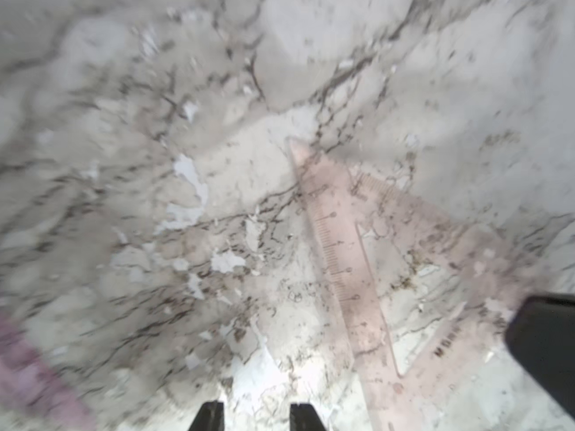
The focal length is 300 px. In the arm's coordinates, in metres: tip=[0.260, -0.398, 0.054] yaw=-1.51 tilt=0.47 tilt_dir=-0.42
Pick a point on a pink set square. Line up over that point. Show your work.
Pink set square: at (345, 261)
Spot straight below the gripper: (238, 371)
Error right in the image ≈ 0.048 m
Error up in the image ≈ 0.043 m
Image right, in the arm's axes = (cos(yaw), sin(yaw)) = (cos(-1.51), sin(-1.51)) = (0.061, -0.998)
Image up, in the arm's axes = (-sin(yaw), cos(yaw)) = (0.998, 0.061)
Move = error right · image right + error up · image up = 0.048 · (0.061, -0.998) + 0.043 · (0.998, 0.061) = (0.046, -0.045) m
Goal = tip + move = (0.260, -0.398) + (0.046, -0.045) = (0.306, -0.443) m
Length of the move = √(0.046² + (-0.045)²) = 0.064 m
Lined up before moving (within 0.02 m)? 0.064 ≥ 0.02, so no
